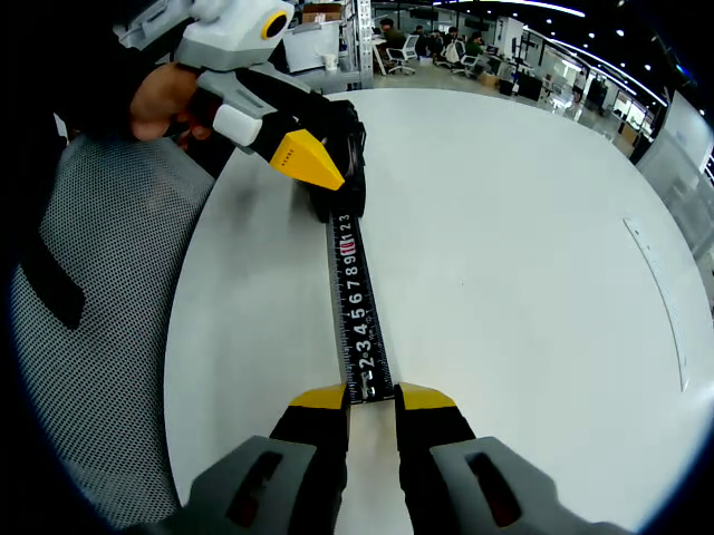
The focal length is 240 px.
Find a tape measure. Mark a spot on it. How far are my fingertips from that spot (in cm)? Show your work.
Where the fingertips would meet: pixel (373, 381), depth: about 12.5 cm
Tape measure: pixel (360, 342), depth: about 12.6 cm
Forward = object depth - fingertip depth = 12.6 - 12.5 = 0.1 cm
Right of the fingertips: about -0.7 cm
Down from the fingertips: about -2.4 cm
Straight-line distance = sqrt(forward^2 + right^2 + down^2) = sqrt(0.1^2 + (-0.7)^2 + (-2.4)^2) = 2.5 cm
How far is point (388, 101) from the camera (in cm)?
35.2
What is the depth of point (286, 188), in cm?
22.3
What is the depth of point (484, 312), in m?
0.145
